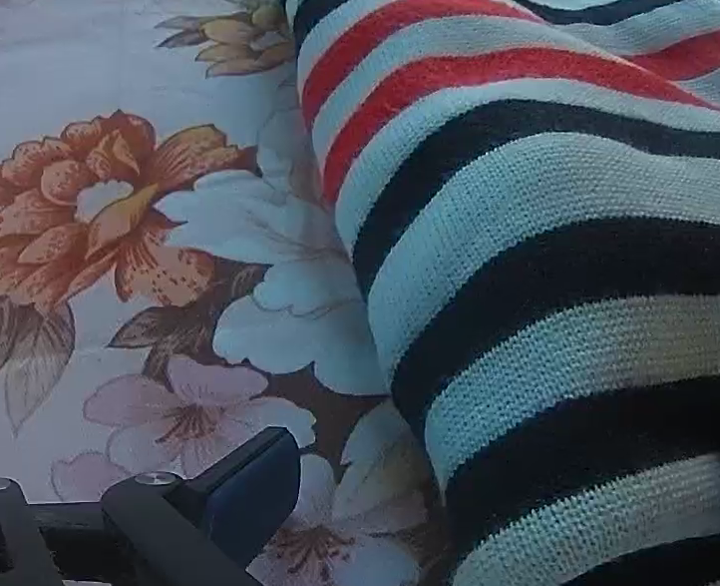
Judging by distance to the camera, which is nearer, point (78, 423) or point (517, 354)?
point (517, 354)

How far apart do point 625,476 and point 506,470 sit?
0.021 meters

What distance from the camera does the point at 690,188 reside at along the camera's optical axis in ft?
0.520

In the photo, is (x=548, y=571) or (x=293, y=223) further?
(x=293, y=223)

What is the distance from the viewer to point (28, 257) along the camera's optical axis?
0.214 meters

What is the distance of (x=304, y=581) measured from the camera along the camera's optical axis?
15.1 centimetres

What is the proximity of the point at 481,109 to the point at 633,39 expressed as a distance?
0.383 ft

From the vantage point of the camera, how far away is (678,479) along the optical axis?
0.125 m

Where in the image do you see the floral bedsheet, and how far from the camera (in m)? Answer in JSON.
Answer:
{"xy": [19, 189], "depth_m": 0.233}

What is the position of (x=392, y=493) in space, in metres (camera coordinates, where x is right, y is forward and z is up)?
(0.006, 0.167, -0.046)

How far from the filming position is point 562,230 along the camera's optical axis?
5.61 inches

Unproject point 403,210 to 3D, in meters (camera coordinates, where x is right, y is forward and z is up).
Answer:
(0.010, 0.169, 0.019)

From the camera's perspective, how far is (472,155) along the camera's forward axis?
0.528 feet

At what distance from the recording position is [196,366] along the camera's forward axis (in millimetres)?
190

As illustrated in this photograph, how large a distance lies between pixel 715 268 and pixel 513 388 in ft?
0.171

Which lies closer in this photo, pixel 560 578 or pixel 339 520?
pixel 560 578

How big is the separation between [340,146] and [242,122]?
0.080 m

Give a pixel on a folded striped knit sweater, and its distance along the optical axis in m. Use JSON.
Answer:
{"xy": [617, 209], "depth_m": 0.145}

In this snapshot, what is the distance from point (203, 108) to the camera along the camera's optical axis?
27.1 centimetres
